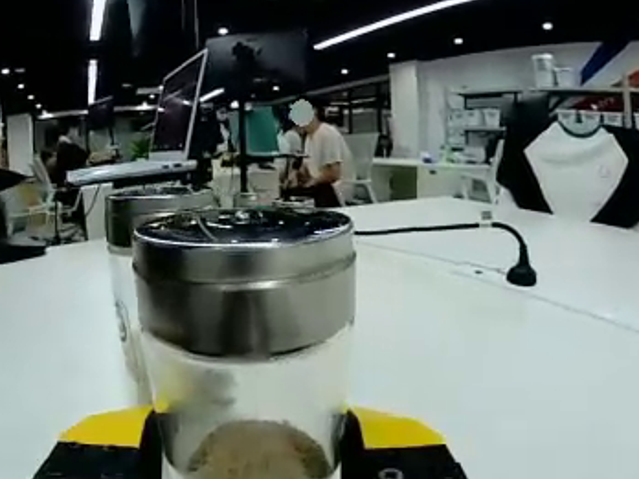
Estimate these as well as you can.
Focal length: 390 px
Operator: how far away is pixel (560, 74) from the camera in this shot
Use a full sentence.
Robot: The range from the camera to pixel (560, 74) is 401 cm.
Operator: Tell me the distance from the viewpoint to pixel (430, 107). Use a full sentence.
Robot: From the viewpoint of this photo, pixel (430, 107) is 591 cm away.
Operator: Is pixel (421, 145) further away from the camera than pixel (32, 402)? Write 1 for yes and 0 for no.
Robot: 1
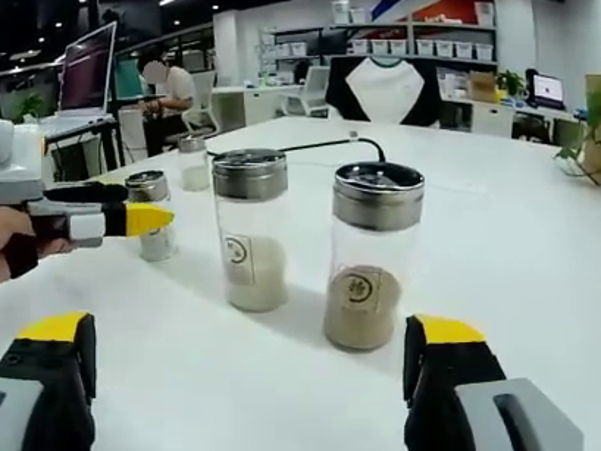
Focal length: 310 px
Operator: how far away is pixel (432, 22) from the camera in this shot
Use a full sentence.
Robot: The range from the camera to pixel (432, 22) is 381 cm.
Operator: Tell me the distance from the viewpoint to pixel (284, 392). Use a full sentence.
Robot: From the viewpoint of this photo, pixel (284, 392) is 18 cm away.
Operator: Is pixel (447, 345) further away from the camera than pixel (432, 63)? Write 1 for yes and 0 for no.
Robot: 0
